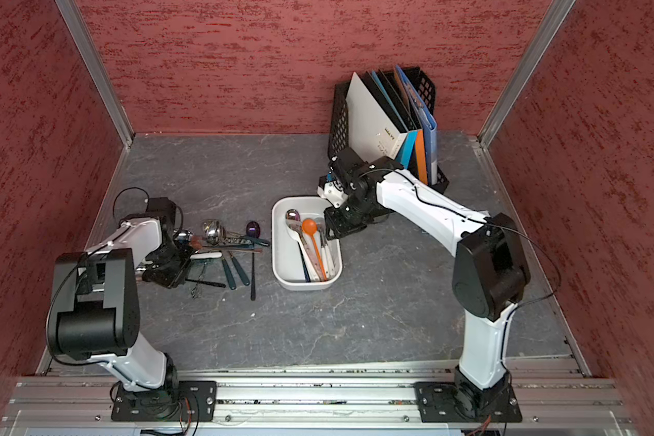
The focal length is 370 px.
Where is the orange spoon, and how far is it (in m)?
(309, 226), 0.995 m
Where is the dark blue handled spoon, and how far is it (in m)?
(292, 216), 1.014 m
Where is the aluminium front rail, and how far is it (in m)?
(561, 401), 0.773 m
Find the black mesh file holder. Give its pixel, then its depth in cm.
(425, 80), 101.5 cm
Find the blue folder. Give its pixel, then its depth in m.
(430, 126), 0.845 m
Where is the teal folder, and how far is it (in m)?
(407, 137), 0.826 m
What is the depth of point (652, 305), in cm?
69.6
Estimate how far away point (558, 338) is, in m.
0.842
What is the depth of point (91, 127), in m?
1.057
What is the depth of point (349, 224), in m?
0.799
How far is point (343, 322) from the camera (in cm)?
85.9
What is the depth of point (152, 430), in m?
0.739
